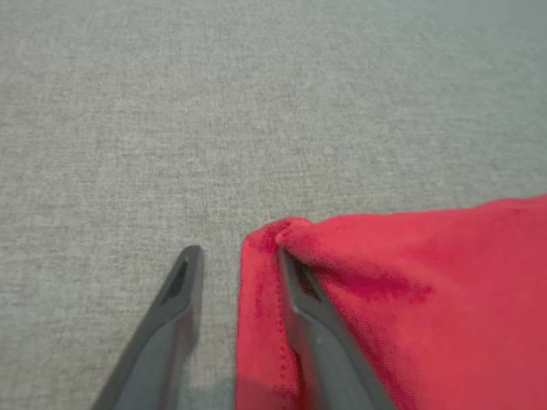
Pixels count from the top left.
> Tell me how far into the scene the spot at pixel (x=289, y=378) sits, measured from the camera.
0.082 meters.
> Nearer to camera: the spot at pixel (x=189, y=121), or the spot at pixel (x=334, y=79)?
The spot at pixel (x=189, y=121).
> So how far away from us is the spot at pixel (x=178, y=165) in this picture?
0.115 meters.
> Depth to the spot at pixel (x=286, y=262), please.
0.096 meters.
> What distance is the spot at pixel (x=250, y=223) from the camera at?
0.107 meters.
